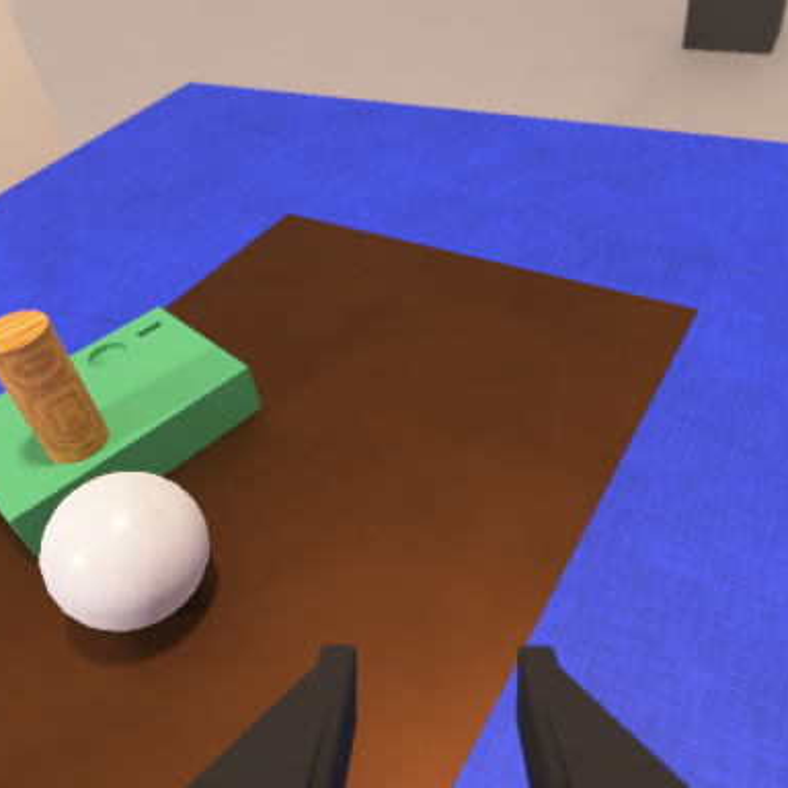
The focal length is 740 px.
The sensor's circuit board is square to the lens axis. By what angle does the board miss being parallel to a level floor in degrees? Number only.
48
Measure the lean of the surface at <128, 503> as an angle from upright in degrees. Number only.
69
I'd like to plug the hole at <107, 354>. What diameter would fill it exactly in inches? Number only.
0.8
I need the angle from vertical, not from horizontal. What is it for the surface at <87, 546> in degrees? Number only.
56
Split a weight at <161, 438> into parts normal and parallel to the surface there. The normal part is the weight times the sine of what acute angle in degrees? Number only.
1
